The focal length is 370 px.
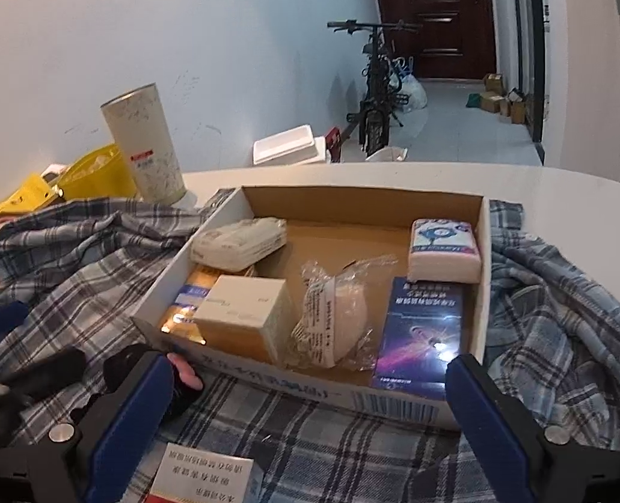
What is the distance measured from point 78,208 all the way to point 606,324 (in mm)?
540

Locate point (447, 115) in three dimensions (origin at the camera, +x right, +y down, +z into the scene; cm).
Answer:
(109.2, -107.7, 265.0)

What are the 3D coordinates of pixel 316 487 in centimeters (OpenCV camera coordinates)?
(0.4, 12.8, 17.2)

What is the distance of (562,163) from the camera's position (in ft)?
3.83

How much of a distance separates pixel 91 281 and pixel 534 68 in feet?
8.18

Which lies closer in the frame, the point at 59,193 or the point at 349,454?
the point at 349,454

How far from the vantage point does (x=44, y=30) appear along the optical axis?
57.8 cm

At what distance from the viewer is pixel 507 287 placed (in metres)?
0.24

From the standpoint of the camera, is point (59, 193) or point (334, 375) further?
point (59, 193)

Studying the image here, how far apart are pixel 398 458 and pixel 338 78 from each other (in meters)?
2.53

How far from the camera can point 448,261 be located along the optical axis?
0.768 feet

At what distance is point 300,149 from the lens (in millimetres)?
1361

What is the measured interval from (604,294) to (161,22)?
122.3cm

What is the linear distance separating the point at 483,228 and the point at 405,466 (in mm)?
176

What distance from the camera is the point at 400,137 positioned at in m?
2.42

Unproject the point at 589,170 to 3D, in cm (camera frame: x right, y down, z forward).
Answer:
(108.5, -31.7, 110.8)

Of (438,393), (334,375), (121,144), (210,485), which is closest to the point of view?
(210,485)

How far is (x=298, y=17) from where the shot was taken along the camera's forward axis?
171.9 cm

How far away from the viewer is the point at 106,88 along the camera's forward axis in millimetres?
796

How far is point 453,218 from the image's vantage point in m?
0.29

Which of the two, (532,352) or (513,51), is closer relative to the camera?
(532,352)

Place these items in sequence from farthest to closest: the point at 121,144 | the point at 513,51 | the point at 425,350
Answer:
the point at 513,51 → the point at 121,144 → the point at 425,350

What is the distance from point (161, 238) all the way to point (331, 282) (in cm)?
24.7
